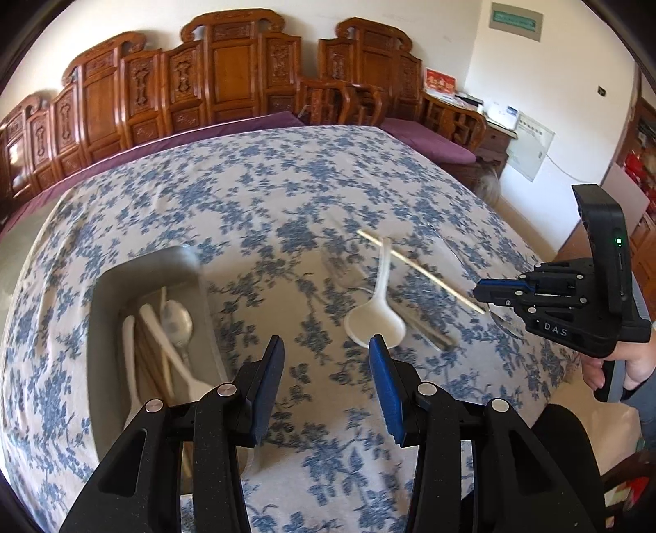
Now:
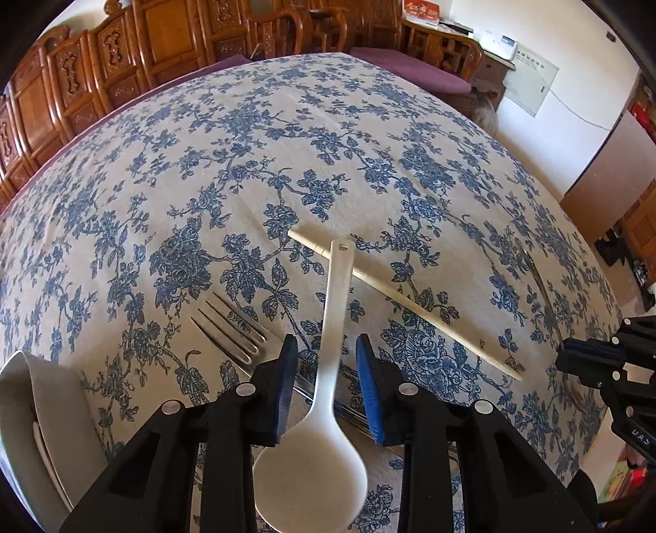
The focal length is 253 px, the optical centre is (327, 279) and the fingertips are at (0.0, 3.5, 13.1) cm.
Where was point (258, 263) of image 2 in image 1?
[342, 241]
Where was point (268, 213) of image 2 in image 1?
[345, 222]
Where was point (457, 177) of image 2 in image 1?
[446, 218]
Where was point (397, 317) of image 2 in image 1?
[411, 271]
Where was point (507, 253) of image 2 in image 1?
[474, 257]
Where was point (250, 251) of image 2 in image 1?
[338, 236]
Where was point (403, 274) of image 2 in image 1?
[413, 256]
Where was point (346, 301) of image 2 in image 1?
[388, 258]
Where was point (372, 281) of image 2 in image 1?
[399, 256]
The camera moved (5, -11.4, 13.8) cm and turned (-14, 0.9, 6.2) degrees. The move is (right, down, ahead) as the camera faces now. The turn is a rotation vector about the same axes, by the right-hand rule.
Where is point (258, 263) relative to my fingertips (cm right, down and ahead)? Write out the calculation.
In image 1: (342, 241)
Lens distortion: small
Corrected for the turn = (342, 241) rotated by (14, -0.9, -6.2) degrees = (331, 173)
Disparity in y = 173 - 263 = -90 px
Pixels from centre = 173 - 279 = -106 px
Depth = (focal length × move down - pixels from centre × move ahead) / disparity = (253 × (-11.4) - (-106) × 13.8) / (-90) = (-2884.2 - (-1462.8)) / (-90) = -1421.4 / (-90) = 15.8 cm
Right of the camera = (x - centre x) × depth / focal length = (258 - 327) × 15.8 / 253 = -4.3 cm
Down from the camera = (y - centre y) × depth / focal length = (263 - 279) × 15.8 / 253 = -1.0 cm
Offset = (right, down, depth) - fingertips = (-4.3, -1.0, 15.8) - (0.0, 3.5, 13.1) = (-4.3, -4.5, 2.7) cm
If I closed now, would that point be between the fingertips? no
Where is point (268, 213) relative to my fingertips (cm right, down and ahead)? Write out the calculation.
In image 1: (345, 222)
Lens distortion: small
Corrected for the turn = (345, 222) rotated by (14, -0.9, -6.2) degrees = (332, 150)
Disparity in x = 332 - 268 = 64 px
Pixels from centre = 332 - 327 = 5 px
Depth = (focal length × move right - pixels from centre × move ahead) / disparity = (253 × 5 - 5 × 13.8) / 64 = (1265 - 69) / 64 = 1196 / 64 = 18.7 cm
Right of the camera ≈ -4.5 cm
Down from the camera ≈ -5.0 cm
Offset = (right, down, depth) - fingertips = (-4.5, -5.0, 18.7) - (0.0, 3.5, 13.1) = (-4.5, -8.5, 5.6) cm
If I closed now, would that point be between the fingertips? no
